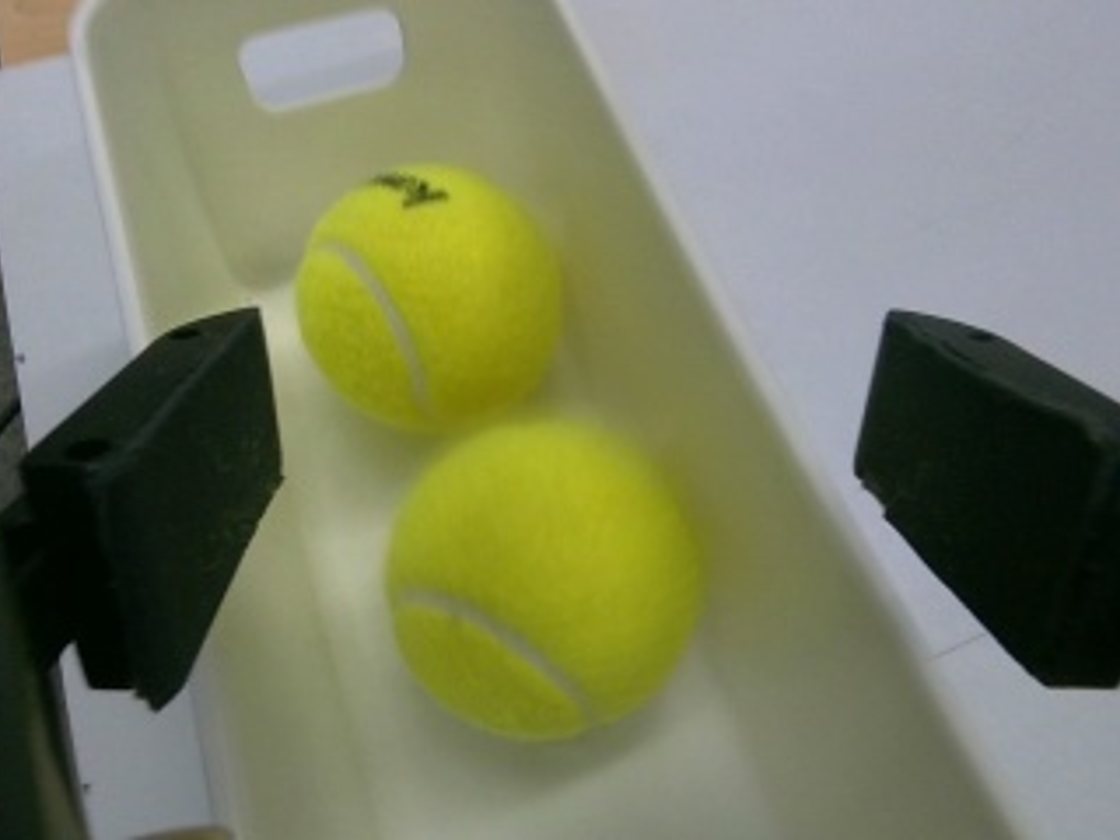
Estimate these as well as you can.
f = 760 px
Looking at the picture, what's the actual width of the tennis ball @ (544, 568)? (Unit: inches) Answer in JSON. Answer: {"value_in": 2.6}
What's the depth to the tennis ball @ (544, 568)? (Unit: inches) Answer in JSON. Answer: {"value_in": 5.8}
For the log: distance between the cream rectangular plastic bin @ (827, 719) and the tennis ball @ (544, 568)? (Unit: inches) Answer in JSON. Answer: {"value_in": 2.3}
